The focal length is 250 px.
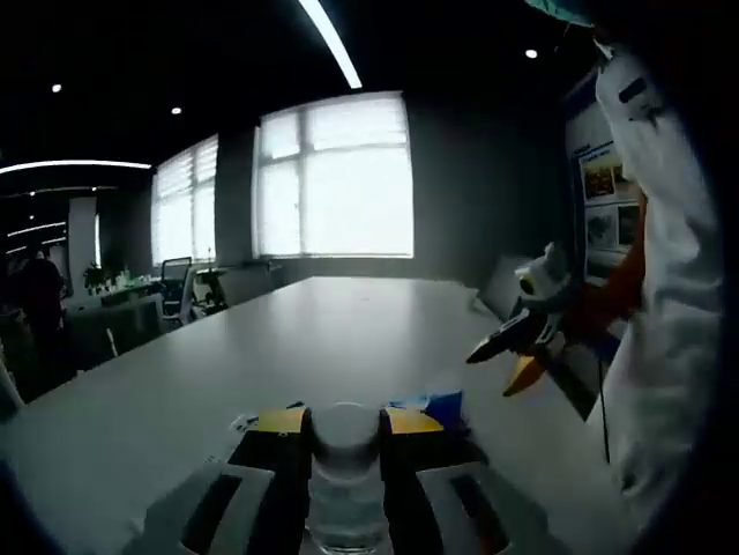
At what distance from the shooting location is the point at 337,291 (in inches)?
48.48

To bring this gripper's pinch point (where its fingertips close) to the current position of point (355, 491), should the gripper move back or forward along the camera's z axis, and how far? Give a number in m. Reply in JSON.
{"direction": "forward", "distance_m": 0.098}

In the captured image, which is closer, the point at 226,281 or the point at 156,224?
the point at 226,281

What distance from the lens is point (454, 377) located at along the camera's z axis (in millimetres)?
465

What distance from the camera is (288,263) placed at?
8.523ft

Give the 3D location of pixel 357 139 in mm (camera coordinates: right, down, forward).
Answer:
(-30, -1507, 2110)

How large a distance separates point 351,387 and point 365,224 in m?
2.032

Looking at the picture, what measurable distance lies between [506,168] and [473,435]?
2.231 meters

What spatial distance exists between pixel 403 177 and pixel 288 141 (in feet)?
4.490

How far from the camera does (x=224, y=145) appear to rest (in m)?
2.416

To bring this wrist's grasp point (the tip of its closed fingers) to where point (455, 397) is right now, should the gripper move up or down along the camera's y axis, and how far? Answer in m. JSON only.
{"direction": "down", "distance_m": 0.120}

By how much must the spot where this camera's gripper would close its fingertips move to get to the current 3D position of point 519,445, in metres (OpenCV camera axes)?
(0.241, 0.182, 0.131)

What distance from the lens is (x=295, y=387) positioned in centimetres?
46.0

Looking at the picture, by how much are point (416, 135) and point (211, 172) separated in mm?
2627

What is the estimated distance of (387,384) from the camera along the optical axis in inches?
18.33

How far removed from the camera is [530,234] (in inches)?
68.42

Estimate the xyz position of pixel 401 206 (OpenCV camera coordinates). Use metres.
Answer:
(0.380, -0.785, 2.166)

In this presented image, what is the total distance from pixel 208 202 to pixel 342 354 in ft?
10.676

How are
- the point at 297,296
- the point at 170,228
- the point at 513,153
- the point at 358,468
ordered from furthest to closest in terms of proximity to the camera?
the point at 170,228 > the point at 513,153 > the point at 297,296 > the point at 358,468

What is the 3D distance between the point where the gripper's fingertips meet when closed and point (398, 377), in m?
0.393

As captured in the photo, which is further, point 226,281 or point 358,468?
point 226,281

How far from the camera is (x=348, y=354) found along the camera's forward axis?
0.596m

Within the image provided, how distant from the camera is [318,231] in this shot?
8.087 ft

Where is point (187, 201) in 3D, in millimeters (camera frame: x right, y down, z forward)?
(-2572, -1326, 2809)

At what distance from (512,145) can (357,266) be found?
1936 millimetres

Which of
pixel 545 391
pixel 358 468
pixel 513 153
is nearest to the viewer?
pixel 358 468
